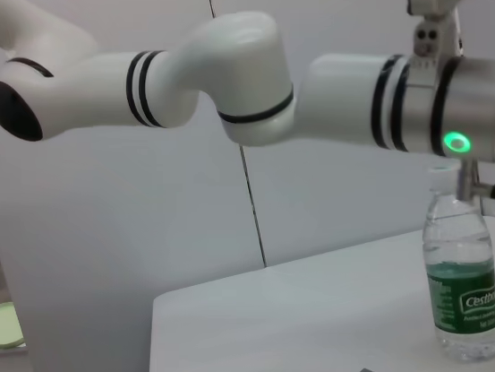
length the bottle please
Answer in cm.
about 17.6 centimeters
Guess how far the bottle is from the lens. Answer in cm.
about 48.0 centimeters
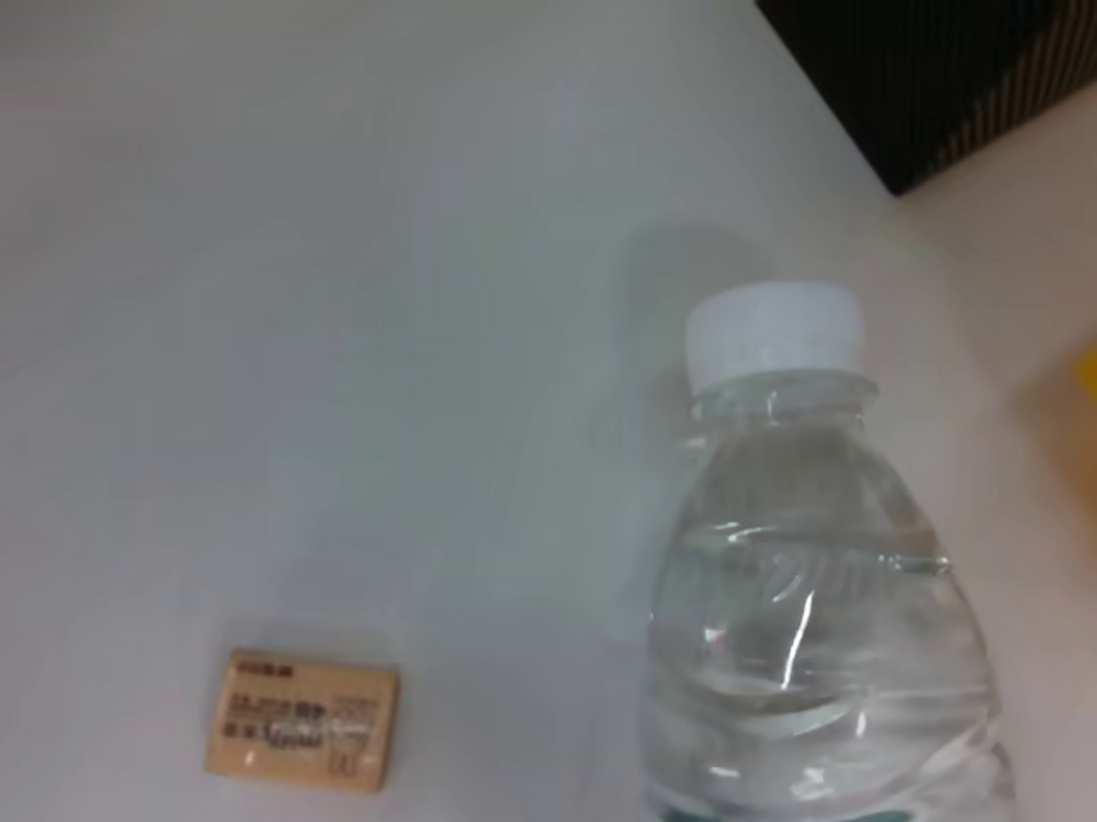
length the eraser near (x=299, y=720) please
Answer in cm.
about 3.2 centimeters
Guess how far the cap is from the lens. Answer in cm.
about 18.7 centimeters
